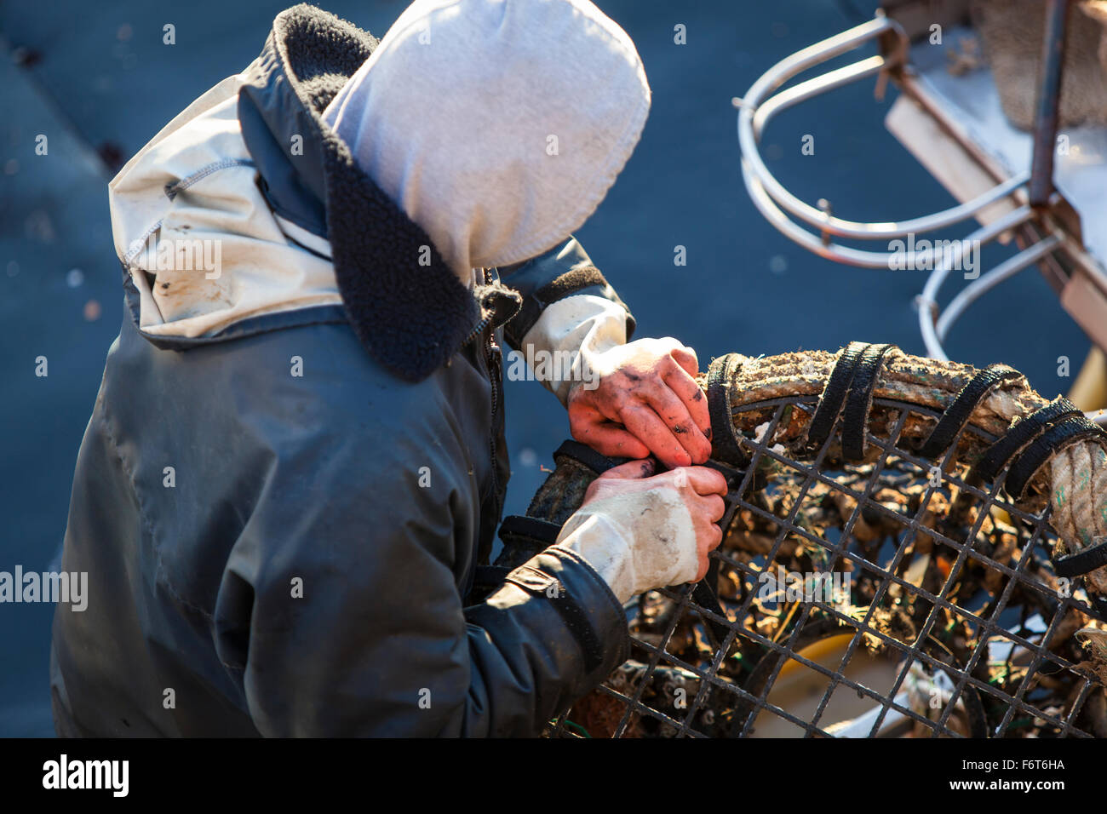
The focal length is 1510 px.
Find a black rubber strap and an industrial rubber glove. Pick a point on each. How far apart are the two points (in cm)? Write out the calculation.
Black rubber strap: at (862, 400), depth ≈ 118.3 cm
Industrial rubber glove: at (648, 526), depth ≈ 115.2 cm
Difference in the image plane ≈ 19.5 cm
Depth difference = 118.3 − 115.2 = 3.1 cm
Distance = √(difference in the image plane² + depth difference²) = √(19.5² + 3.1²) = 19.7 cm
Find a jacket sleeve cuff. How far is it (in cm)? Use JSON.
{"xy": [575, 611], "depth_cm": 110.6}
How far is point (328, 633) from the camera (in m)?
1.01
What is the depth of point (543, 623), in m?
1.10
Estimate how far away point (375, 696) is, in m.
1.04
